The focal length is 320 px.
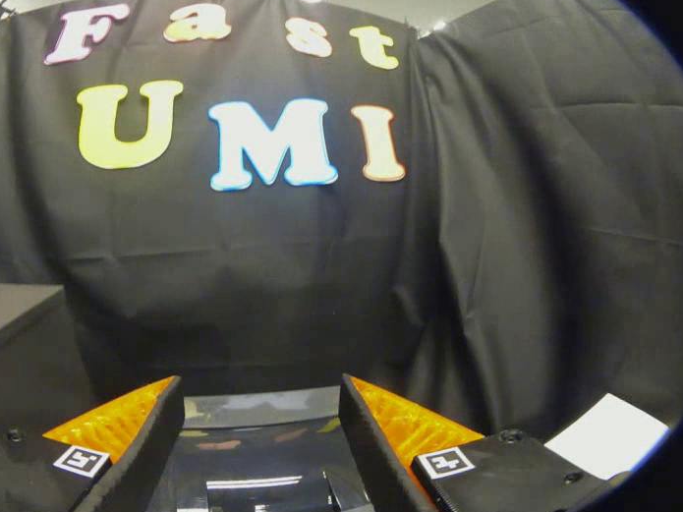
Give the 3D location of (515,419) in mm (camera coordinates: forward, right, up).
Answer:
(810, 613, -591)

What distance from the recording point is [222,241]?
32.75 inches

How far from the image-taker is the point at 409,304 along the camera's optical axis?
3.612 ft

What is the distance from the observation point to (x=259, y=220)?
0.865 metres

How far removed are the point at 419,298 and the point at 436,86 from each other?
92.1 centimetres

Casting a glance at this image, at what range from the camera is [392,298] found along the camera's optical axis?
1105 mm

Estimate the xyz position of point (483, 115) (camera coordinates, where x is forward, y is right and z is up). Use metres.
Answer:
(0.929, 0.517, 0.535)

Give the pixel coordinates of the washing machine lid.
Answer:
(263, 489)

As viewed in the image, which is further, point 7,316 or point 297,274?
point 297,274

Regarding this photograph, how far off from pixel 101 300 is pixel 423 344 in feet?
3.528

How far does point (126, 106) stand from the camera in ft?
2.267

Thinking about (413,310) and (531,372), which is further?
(413,310)

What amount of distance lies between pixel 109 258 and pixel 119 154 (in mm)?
346

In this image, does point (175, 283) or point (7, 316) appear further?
point (175, 283)

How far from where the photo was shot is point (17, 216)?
1.782 feet

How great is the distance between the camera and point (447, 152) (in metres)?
1.011

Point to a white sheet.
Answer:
[606, 435]

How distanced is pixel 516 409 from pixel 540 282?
0.461 metres

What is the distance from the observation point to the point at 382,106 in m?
1.007
